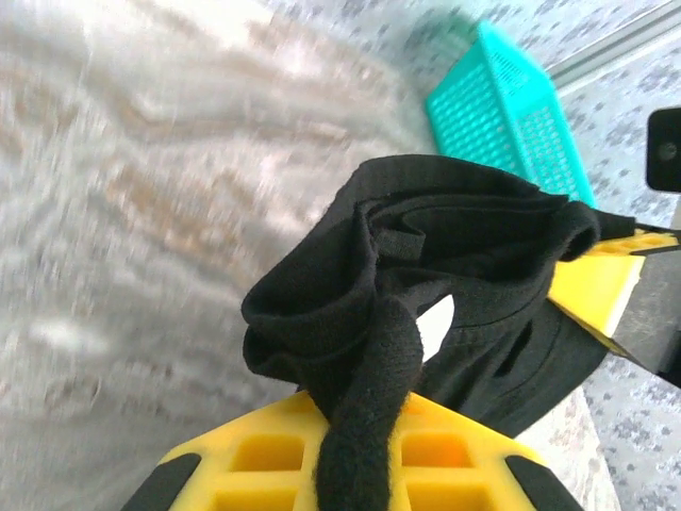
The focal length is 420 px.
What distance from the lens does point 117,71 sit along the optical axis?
0.812 feet

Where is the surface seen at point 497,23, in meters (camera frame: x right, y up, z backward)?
(0.194, 0.297, -0.528)

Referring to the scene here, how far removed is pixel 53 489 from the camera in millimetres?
174

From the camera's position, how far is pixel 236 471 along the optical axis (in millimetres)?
60

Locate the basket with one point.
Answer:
[512,106]

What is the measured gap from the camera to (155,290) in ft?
0.75

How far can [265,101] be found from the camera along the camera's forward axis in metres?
0.33

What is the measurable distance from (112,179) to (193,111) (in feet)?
0.26

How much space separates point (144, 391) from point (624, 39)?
30.55 inches

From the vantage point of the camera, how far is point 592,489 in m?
0.57

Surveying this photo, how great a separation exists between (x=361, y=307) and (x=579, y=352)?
6.48 inches

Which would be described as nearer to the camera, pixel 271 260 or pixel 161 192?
pixel 161 192

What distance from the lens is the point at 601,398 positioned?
699 mm

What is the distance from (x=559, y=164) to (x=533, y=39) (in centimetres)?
18.1

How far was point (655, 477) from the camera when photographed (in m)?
0.66

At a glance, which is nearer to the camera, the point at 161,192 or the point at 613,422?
the point at 161,192

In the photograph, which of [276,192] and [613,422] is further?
[613,422]

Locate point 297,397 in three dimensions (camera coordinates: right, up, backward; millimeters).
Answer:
(-10, -28, -84)
